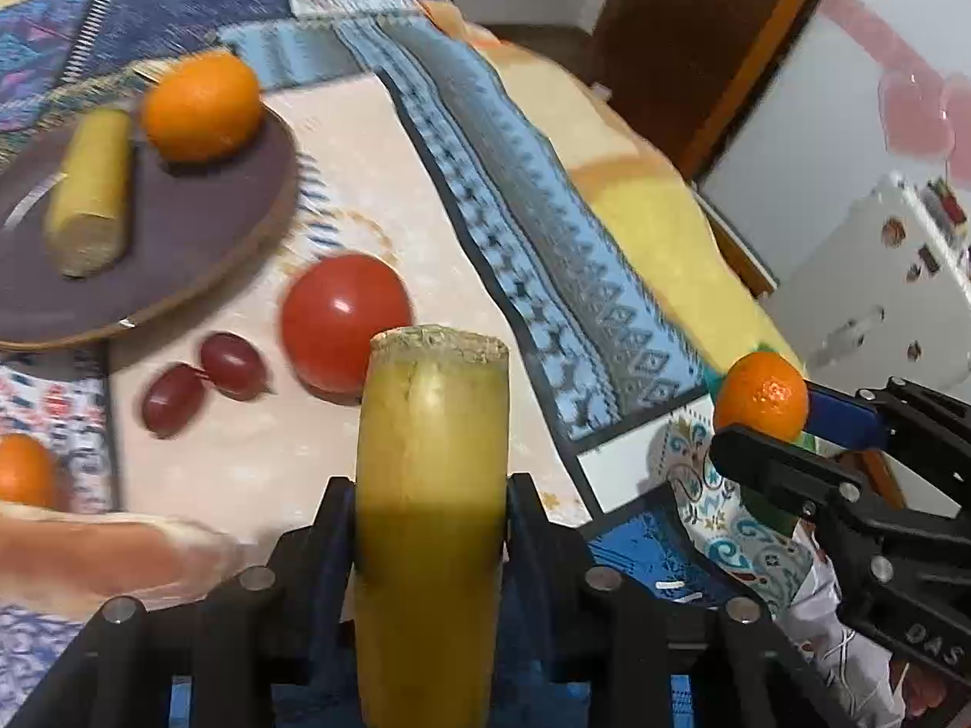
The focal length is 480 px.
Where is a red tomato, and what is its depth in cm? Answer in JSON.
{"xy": [347, 296], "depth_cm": 14.9}
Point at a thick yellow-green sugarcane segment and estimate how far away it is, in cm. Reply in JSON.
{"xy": [85, 223], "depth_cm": 14.5}
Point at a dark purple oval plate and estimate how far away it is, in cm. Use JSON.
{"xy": [206, 219], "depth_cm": 19.1}
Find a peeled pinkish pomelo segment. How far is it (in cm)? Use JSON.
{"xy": [175, 565], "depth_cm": 10.8}
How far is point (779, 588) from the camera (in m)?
0.14
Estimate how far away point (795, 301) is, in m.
0.69
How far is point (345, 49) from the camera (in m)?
0.30
